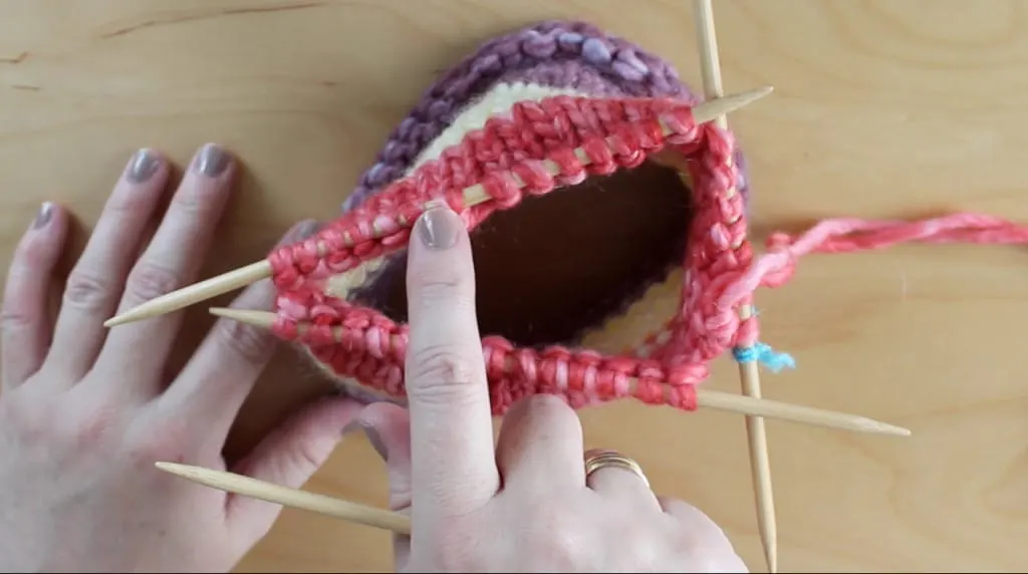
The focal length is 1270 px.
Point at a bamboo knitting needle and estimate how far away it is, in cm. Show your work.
Pixel: (703, 394)
Endpoints: (215, 312), (909, 436)
Span in pixels = sqrt((909 - 215)^2 + (436 - 312)^2) = 705 px
Actual span: about 17.3 cm
Distance = focal length * actual span / span in pixels = 1270 * 17.3 / 705 = 31.2 cm
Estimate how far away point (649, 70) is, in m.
0.314
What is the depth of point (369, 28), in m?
0.320
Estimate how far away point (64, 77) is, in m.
0.329
